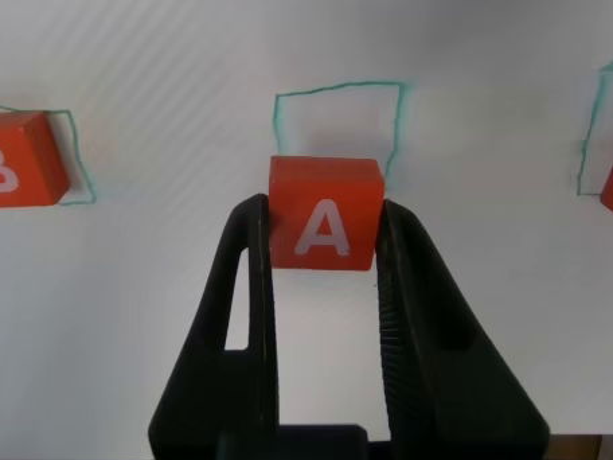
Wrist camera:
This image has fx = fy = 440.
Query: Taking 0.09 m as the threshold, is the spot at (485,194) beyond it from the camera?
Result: yes
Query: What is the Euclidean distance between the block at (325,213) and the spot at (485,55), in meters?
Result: 0.075 m
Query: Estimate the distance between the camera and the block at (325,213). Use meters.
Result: The depth is 0.119 m.
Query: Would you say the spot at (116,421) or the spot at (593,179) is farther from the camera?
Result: I think the spot at (116,421).
